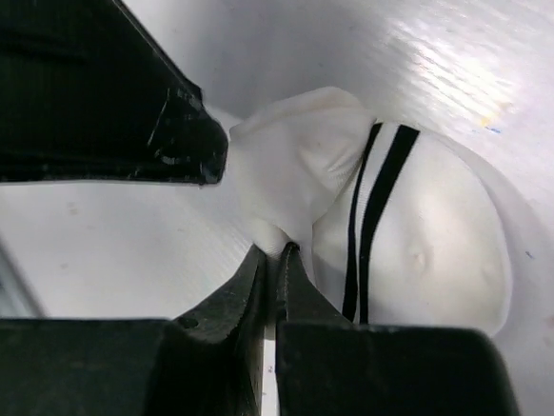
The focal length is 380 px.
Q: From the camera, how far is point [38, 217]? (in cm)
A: About 26.5 cm.
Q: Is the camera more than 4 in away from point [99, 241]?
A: yes
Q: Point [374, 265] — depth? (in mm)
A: It's roughly 132 mm from the lens.
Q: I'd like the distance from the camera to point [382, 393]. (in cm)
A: Point [382, 393] sits about 3.0 cm away.
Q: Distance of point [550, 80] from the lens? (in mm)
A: It's 109 mm away.
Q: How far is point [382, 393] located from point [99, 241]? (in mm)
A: Around 232 mm, point to point.
